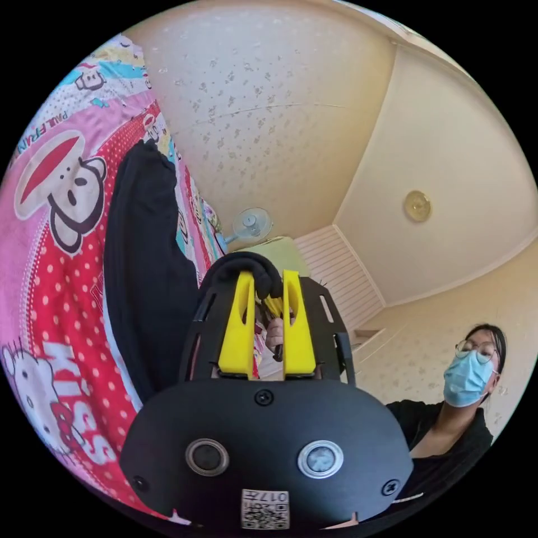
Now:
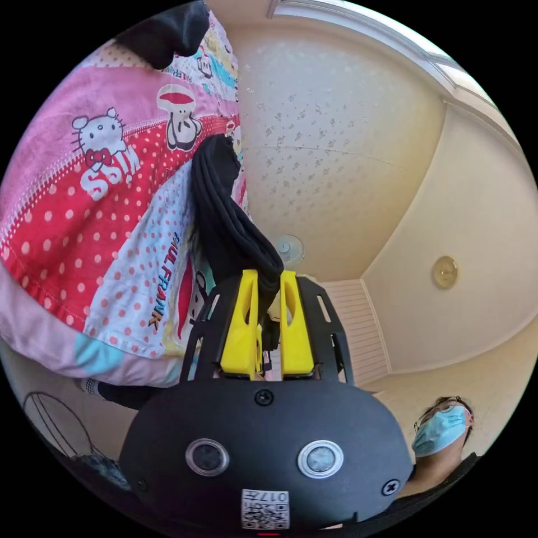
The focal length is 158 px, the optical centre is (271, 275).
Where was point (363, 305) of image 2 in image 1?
[342, 249]
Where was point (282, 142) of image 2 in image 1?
[215, 113]
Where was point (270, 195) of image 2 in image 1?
[218, 173]
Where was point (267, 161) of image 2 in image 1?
[203, 137]
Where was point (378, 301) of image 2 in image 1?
[355, 241]
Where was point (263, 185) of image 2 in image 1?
[207, 164]
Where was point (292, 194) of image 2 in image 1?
[242, 164]
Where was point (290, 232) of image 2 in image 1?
[250, 202]
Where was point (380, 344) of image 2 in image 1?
[367, 281]
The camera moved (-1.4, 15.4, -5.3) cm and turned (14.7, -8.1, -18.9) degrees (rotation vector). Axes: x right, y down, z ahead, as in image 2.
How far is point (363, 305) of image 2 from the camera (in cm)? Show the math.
In image 1: (342, 249)
Lens distortion: too large to triangulate
Depth by eye ≈ 267.5 cm
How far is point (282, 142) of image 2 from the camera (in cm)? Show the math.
In image 1: (215, 113)
Lens distortion: too large to triangulate
Depth by eye ≈ 109.0 cm
